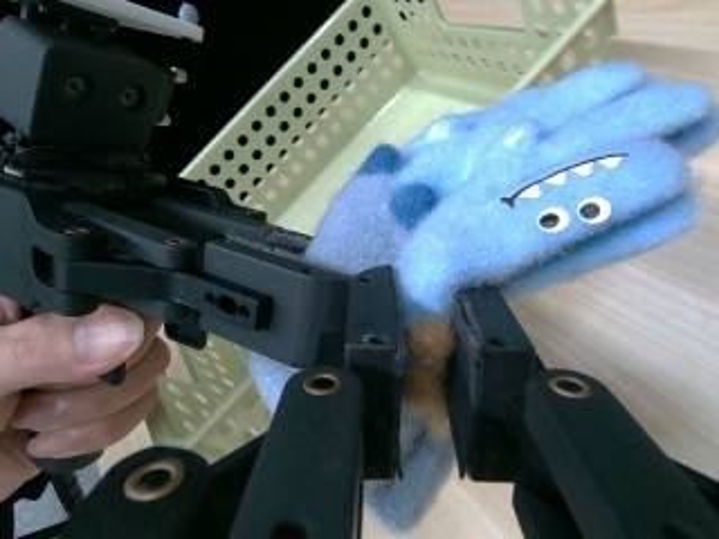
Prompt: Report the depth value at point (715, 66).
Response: 0.259 m

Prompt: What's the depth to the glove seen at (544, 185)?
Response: 0.093 m

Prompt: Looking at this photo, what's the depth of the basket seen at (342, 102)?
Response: 0.388 m

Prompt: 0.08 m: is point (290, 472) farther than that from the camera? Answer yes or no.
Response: no

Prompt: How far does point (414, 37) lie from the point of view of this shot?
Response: 0.372 m

